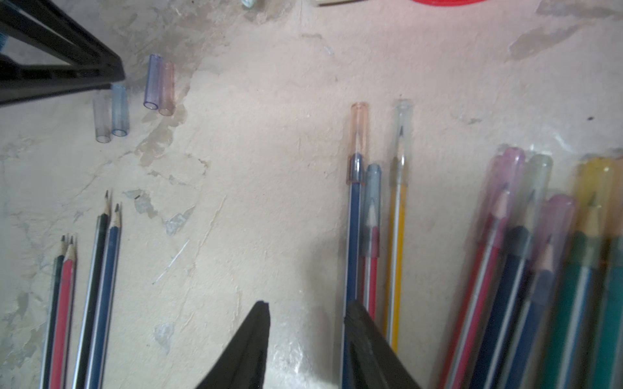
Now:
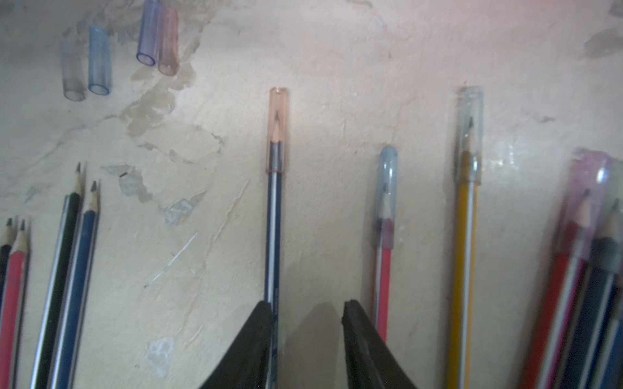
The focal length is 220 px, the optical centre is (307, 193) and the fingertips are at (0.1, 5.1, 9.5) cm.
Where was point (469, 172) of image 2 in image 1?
[397, 175]
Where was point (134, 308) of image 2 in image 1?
[145, 301]
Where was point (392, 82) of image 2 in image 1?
[338, 101]
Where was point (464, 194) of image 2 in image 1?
[393, 195]
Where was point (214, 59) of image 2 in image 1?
[201, 99]
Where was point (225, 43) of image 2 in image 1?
[208, 85]
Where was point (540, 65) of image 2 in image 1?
[468, 72]
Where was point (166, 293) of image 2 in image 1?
[167, 288]
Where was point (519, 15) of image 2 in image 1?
[449, 28]
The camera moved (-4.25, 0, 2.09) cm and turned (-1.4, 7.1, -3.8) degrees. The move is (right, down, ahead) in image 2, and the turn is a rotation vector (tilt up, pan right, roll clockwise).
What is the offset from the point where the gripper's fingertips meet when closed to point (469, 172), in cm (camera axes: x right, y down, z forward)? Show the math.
In image 1: (397, 175)
Lens distortion: small
Without the rotation = (397, 175) rotated by (1.4, -7.1, 3.8) degrees = (368, 175)
Parallax in x = 368 - 469 = -101 px
Pixels from centre = 368 - 307 = 61 px
Depth = (focal length × move right - pixels from centre × move ahead) / parallax = (220 × (-4.25) - 61 × 2.09) / (-101) = (-935 - 127.49) / (-101) = -1062.49 / (-101) = 10.5 cm
Right of the camera = (x - centre x) × depth / focal length = (469 - 307) × 10.5 / 220 = 7.7 cm
Down from the camera = (y - centre y) × depth / focal length = (172 - 193) × 10.5 / 220 = -1.0 cm
Offset = (right, down, depth) - fingertips = (7.7, -1.0, 10.5) - (0.1, 5.1, 9.5) = (7.6, -6.1, 1.0) cm
Is that point where the fingertips would close? no
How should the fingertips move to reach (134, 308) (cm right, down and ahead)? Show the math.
In image 1: (145, 301)
Lens distortion: small
Without the rotation = (145, 301) rotated by (1.4, -7.1, 3.8) degrees = (93, 293)
Parallax in x = 93 - 134 = -41 px
Pixels from centre = 93 - 307 = -214 px
Depth = (focal length × move right - pixels from centre × move ahead) / parallax = (220 × (-4.25) - (-214) × 2.09) / (-41) = (-935 - (-447.26)) / (-41) = -487.74 / (-41) = 11.9 cm
Right of the camera ≈ -9.4 cm
Down from the camera ≈ 5.9 cm
Offset = (right, down, depth) - fingertips = (-9.4, 5.9, 11.9) - (0.1, 5.1, 9.5) = (-9.5, 0.8, 2.4) cm
Is that point where the fingertips would close? no
